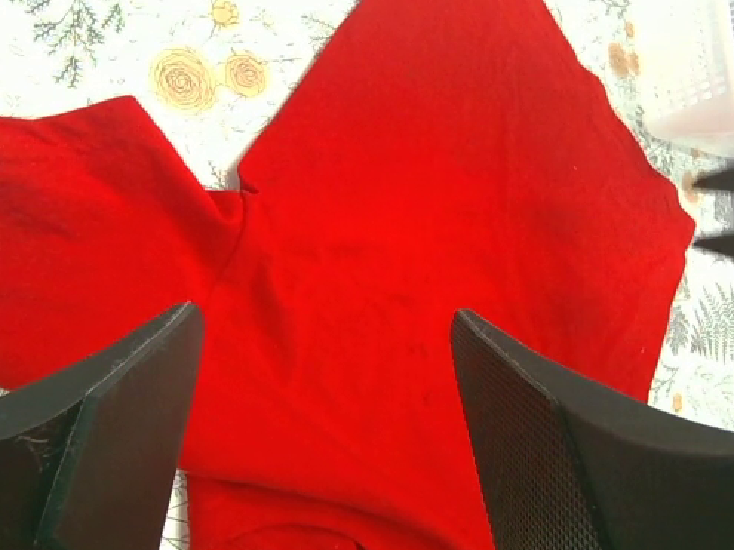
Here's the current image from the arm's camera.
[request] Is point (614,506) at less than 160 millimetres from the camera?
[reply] Yes.
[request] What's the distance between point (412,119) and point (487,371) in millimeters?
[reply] 330 millimetres.
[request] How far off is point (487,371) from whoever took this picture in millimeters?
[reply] 116 millimetres.
